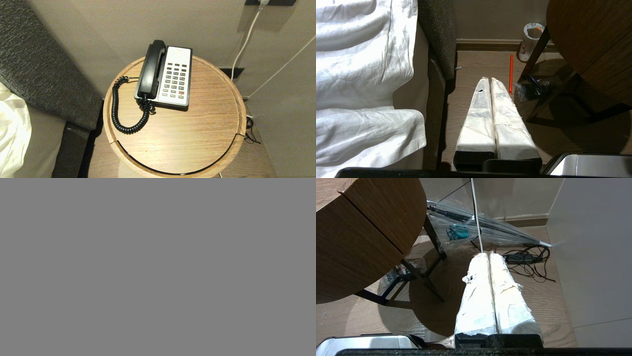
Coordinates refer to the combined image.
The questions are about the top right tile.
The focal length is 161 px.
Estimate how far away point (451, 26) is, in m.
0.590
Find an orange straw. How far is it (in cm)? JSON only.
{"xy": [511, 72], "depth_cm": 82.7}
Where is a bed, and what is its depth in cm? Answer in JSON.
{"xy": [365, 73], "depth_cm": 16.9}
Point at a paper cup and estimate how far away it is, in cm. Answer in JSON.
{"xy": [529, 42], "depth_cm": 70.9}
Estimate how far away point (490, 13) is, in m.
0.681
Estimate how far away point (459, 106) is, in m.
0.755
